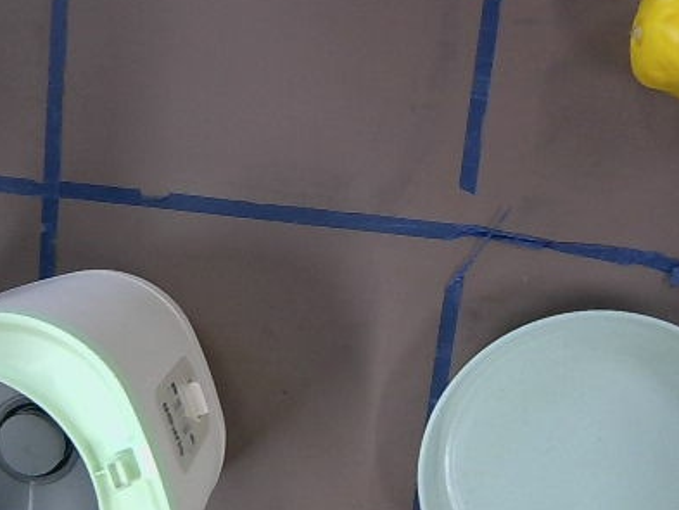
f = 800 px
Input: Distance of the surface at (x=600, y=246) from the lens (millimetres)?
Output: Looks like 462 millimetres.
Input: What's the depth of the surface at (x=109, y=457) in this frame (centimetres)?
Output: The camera is 32.5 centimetres from the surface at (x=109, y=457).
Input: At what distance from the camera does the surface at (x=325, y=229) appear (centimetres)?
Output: About 47.1 centimetres.
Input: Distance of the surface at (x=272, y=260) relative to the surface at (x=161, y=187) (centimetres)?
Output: ~7.8 centimetres
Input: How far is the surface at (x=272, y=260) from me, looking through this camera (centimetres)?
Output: The surface at (x=272, y=260) sits about 47.6 centimetres away.
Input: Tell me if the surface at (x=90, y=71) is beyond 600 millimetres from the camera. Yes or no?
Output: no
